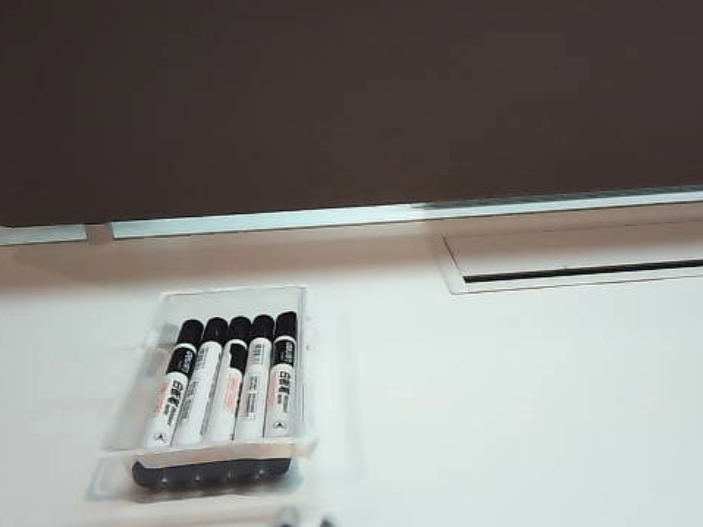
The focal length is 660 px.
Roughly how far is point <18, 203> from point <445, 435> in the actual scene?
0.438 m
How far is point <18, 203> from where the picture was taken?
0.592 m
Q: distance between point <636, 376> and point <332, 295>?
0.223 m
Looking at this photo, what's the depth of point <97, 398>?
0.405 m
I'd like the distance from the camera to point <636, 376>.
0.398 m
How far off is point <97, 398> from point <329, 270>?
0.213 m
Please report the distance between the lens and point <681, 276>.
0.514 m
How far back from the lens is point <332, 295>?
0.513 m
